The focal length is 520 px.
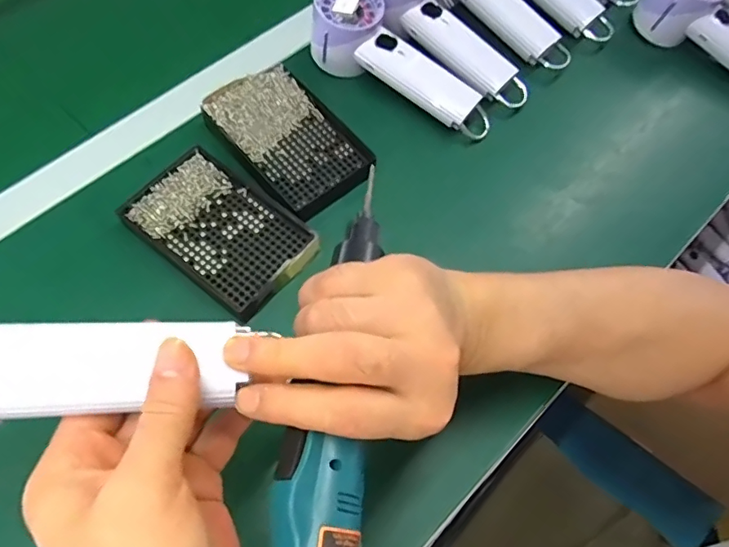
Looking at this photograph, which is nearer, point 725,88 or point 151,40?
point 725,88

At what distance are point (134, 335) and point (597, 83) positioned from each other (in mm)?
494

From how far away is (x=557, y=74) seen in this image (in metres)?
0.523

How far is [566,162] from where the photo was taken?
1.595 feet

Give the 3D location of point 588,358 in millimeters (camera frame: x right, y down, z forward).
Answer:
(144, 55, 329)

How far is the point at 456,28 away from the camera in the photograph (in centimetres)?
50.9

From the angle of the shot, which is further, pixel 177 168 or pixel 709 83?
pixel 709 83

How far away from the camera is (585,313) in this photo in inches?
12.39

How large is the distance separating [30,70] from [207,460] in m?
0.966

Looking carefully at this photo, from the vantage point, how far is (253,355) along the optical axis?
0.233m

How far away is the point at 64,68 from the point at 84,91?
5.3 centimetres

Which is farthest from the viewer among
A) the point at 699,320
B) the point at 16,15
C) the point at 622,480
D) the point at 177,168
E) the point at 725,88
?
the point at 622,480

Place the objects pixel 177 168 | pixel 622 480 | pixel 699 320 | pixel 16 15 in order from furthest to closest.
pixel 622 480 → pixel 16 15 → pixel 177 168 → pixel 699 320

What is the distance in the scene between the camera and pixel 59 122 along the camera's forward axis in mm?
1016

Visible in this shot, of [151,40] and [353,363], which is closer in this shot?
[353,363]

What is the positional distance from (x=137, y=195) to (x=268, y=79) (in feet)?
0.518

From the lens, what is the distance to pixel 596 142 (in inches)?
19.34

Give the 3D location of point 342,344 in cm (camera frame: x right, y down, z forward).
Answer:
(-0.9, 3.0, 21.7)

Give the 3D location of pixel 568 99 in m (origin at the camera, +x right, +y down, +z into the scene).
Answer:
(0.197, -0.167, 0.507)

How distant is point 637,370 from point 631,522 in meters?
0.225

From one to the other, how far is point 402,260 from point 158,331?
0.123m

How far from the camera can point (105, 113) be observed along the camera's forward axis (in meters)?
1.090

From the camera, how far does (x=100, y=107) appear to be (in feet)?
3.531
